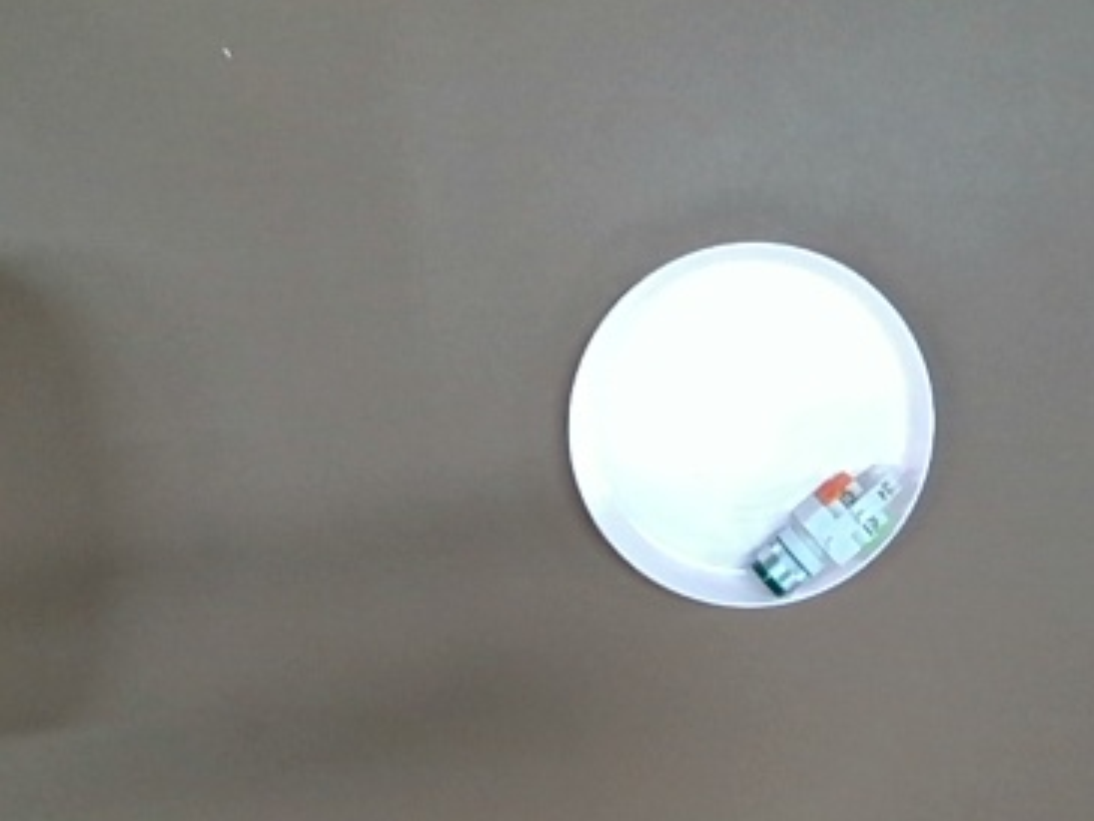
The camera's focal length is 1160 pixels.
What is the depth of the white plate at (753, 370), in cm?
58.5
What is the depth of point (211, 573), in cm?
61.8
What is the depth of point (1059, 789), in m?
0.64
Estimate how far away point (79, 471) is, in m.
0.61
